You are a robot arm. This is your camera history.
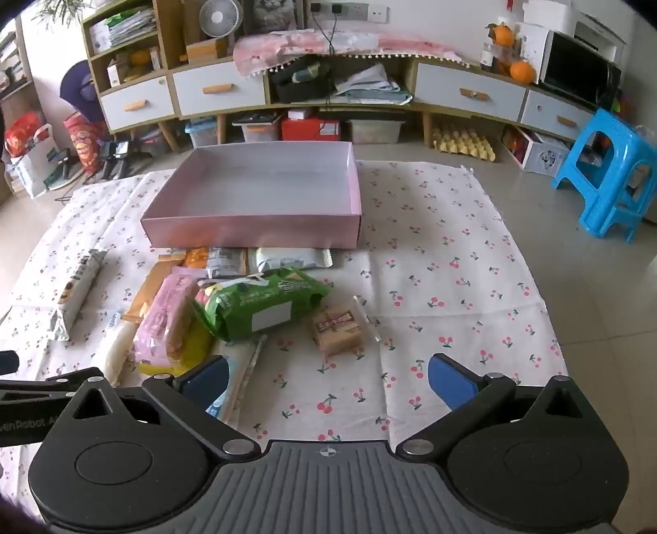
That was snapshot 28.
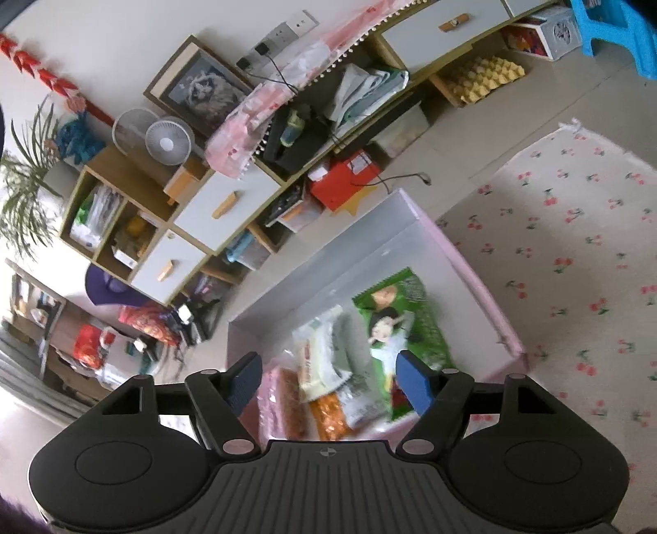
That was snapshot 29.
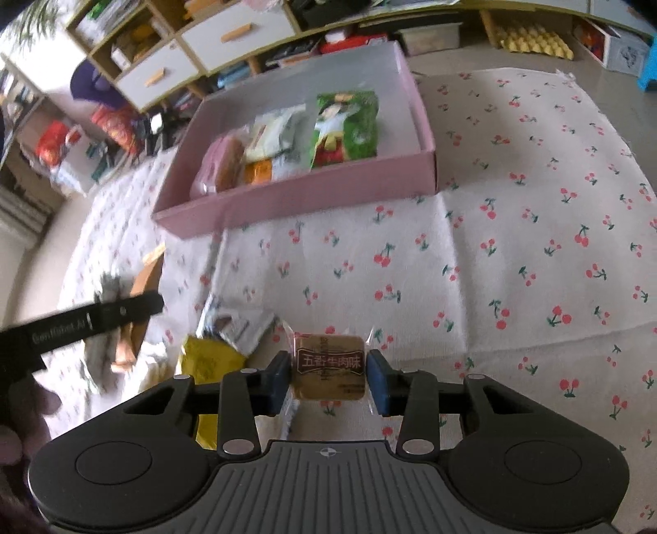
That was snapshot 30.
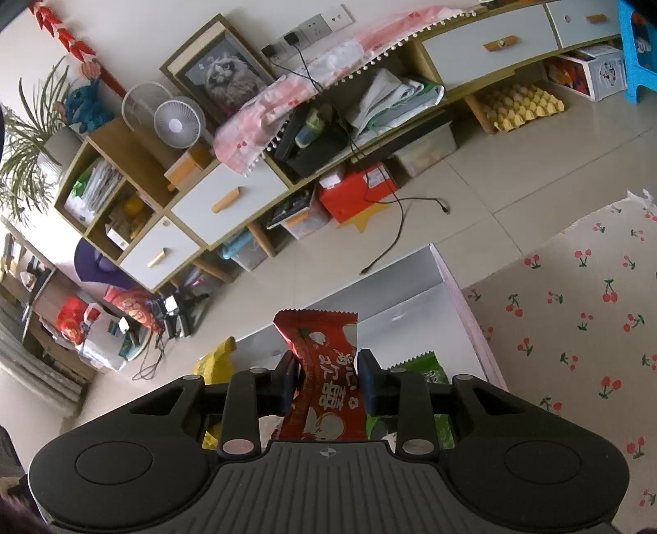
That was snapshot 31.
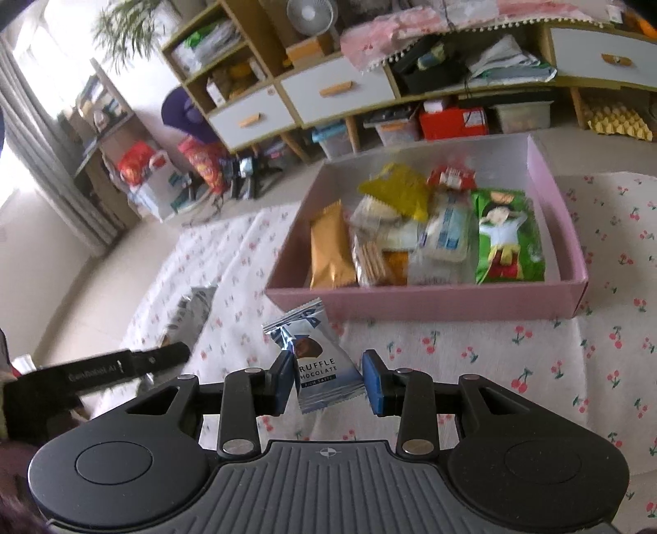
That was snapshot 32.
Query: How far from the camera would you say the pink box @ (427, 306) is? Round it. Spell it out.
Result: Twenty-one centimetres
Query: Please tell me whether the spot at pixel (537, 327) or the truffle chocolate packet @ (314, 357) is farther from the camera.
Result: The spot at pixel (537, 327)
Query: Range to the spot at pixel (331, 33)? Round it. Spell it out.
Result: Eighty-two centimetres
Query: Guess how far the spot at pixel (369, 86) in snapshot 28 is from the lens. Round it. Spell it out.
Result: Ninety-five centimetres
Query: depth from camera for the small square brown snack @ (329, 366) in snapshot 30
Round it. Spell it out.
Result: Thirteen centimetres
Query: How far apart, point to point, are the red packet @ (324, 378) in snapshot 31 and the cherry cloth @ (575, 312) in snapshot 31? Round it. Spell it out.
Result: Seventeen centimetres
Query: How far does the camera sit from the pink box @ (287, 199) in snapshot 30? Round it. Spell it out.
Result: Twenty-three centimetres
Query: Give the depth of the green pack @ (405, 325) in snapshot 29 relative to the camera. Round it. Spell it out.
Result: Twenty centimetres
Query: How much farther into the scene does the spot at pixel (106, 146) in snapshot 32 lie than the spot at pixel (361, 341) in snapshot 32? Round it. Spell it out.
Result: One hundred fifteen centimetres
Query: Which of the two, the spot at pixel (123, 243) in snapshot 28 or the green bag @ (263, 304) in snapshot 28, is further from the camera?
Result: The spot at pixel (123, 243) in snapshot 28
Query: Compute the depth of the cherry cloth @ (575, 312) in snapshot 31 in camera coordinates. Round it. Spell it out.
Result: Sixteen centimetres
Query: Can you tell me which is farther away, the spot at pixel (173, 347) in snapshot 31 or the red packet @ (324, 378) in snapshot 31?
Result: The spot at pixel (173, 347) in snapshot 31
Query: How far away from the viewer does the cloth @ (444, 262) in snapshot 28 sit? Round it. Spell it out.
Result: Thirty-four centimetres
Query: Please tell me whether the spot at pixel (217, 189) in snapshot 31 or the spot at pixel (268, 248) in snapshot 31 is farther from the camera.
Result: The spot at pixel (268, 248) in snapshot 31
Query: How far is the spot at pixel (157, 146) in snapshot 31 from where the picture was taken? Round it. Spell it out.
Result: Eighty-six centimetres
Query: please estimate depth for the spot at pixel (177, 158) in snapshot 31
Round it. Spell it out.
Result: Ninety centimetres
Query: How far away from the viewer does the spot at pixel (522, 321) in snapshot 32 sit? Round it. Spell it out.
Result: Nineteen centimetres
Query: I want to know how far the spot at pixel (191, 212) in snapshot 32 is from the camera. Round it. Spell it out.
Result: One hundred fifty-six centimetres
